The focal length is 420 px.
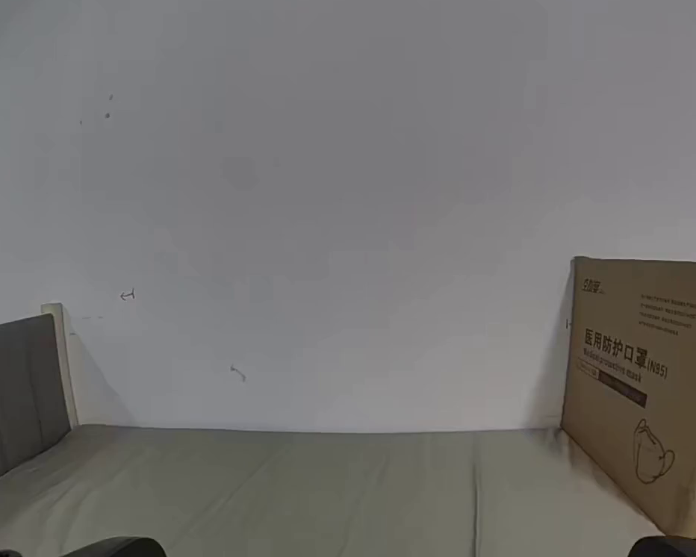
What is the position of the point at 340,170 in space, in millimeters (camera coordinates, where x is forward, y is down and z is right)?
(1094, -282, -21)

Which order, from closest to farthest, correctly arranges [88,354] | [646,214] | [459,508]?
[459,508]
[646,214]
[88,354]

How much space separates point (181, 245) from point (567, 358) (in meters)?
1.125

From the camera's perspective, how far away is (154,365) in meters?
1.143

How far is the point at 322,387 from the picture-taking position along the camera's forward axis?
3.665 feet

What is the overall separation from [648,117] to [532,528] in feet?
3.867

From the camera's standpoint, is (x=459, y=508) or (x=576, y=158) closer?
(x=459, y=508)

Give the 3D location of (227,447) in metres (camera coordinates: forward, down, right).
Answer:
(1.001, 0.420, -0.317)

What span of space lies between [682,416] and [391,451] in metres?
0.666

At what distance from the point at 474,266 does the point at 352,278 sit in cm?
32.1

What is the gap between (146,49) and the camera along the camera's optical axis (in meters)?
1.109

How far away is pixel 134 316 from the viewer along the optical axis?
1.141m

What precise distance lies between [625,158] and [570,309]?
480mm

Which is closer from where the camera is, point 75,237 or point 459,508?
point 459,508

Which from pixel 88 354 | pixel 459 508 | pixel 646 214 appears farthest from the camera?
pixel 88 354

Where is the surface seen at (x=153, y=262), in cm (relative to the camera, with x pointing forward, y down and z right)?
(113.2, -5.9, -54.9)

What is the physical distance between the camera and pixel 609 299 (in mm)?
870

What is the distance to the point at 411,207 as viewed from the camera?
3.567ft

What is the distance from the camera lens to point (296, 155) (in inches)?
43.23

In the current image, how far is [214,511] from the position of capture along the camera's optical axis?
70.2cm

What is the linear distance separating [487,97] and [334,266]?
61.7 centimetres

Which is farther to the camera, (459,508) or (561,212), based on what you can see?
(561,212)

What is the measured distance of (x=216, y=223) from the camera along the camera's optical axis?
1117mm
